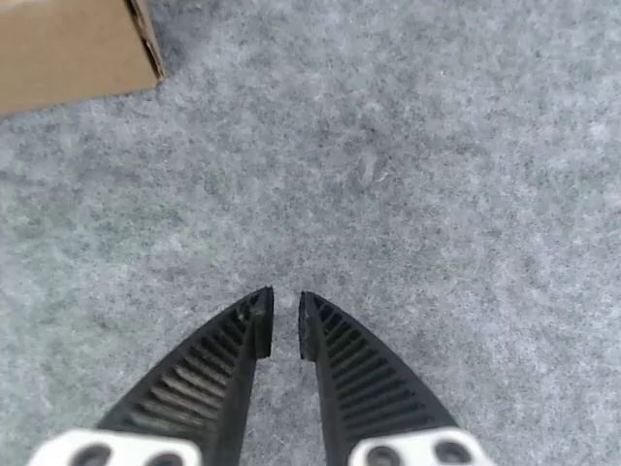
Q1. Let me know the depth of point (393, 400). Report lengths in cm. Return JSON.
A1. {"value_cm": 9.2}

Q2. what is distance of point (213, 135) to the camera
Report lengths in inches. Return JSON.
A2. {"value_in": 7.9}

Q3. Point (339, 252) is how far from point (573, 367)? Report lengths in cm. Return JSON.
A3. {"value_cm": 12.7}

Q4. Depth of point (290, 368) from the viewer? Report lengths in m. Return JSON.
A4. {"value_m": 0.197}

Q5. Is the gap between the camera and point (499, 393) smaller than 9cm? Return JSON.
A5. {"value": false}

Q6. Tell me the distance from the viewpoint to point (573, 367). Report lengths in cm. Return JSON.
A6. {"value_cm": 21.3}

